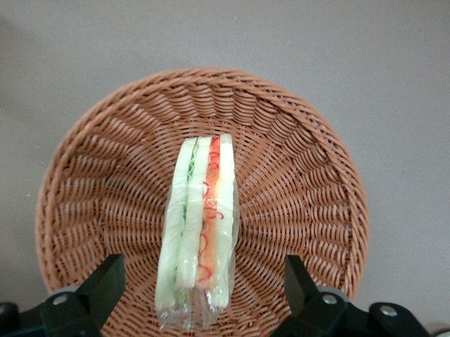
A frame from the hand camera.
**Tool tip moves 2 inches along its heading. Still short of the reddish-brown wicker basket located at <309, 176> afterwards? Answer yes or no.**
yes

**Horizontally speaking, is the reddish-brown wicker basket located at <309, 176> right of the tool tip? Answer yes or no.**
yes

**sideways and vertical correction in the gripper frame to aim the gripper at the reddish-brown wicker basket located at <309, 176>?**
3.8 inches to the right, 1.2 inches up

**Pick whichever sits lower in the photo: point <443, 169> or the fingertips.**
the fingertips

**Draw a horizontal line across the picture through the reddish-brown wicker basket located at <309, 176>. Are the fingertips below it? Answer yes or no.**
yes

